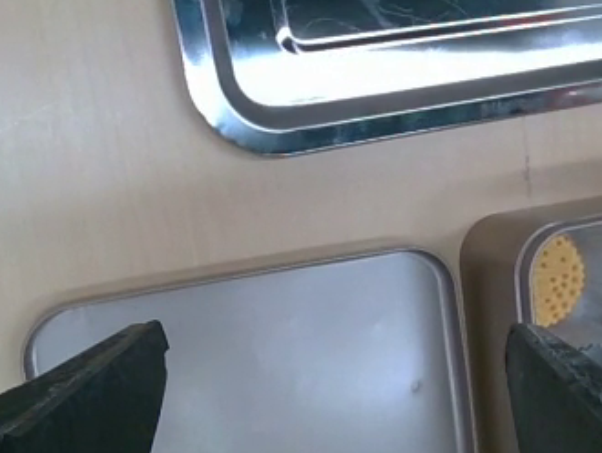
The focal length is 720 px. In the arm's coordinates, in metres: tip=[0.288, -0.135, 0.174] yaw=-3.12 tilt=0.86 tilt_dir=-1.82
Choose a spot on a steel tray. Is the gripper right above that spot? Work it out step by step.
Steel tray: pixel (363, 0)
Going straight down, the gripper lands at: (237, 272)
Error right in the picture ≈ 0.056 m
Error up in the picture ≈ 0.117 m
Picture right, in the arm's axes = (cos(yaw), sin(yaw)) = (cos(-3.12), sin(-3.12)) = (-1.000, -0.022)
Picture up, in the arm's axes = (-sin(yaw), cos(yaw)) = (0.022, -1.000)
Move = error right * picture right + error up * picture up = 0.056 * (-1.000, -0.022) + 0.117 * (0.022, -1.000) = (-0.053, -0.118) m
Goal = tip + move = (0.288, -0.135) + (-0.053, -0.118) = (0.235, -0.253) m
Length of the move = sqrt((-0.053)^2 + (-0.118)^2) = 0.129 m
Lined up (within 0.02 m)? 0.129 >= 0.02, so no
